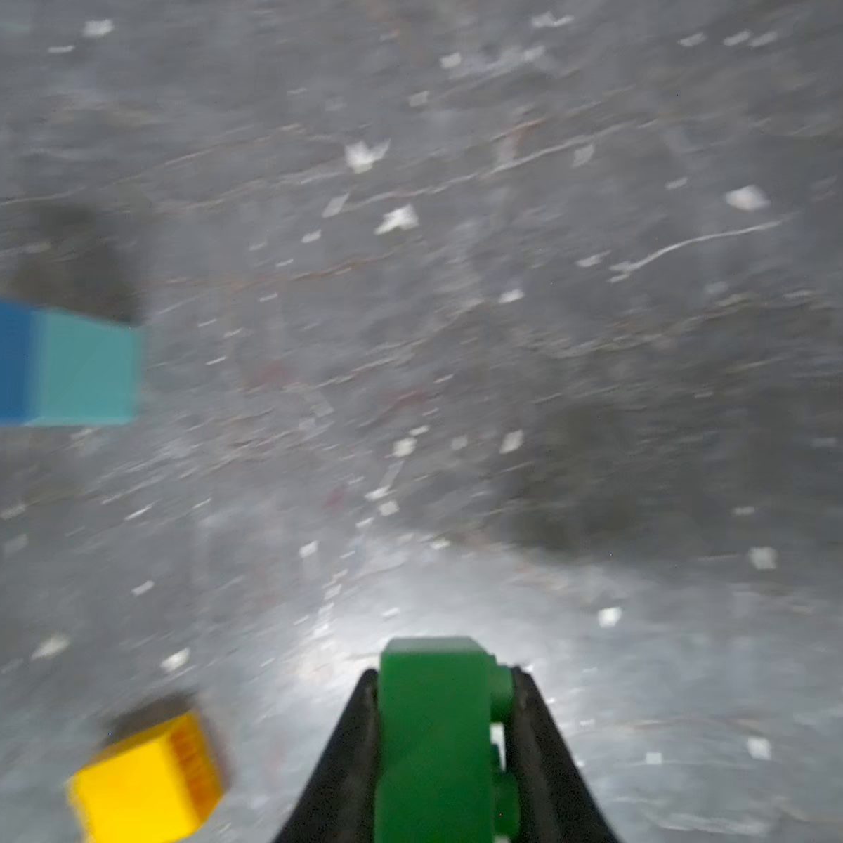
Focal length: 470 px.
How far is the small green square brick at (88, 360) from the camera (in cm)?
14.8
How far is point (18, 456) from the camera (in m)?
0.174
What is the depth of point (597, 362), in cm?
15.4
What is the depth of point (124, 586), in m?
0.171
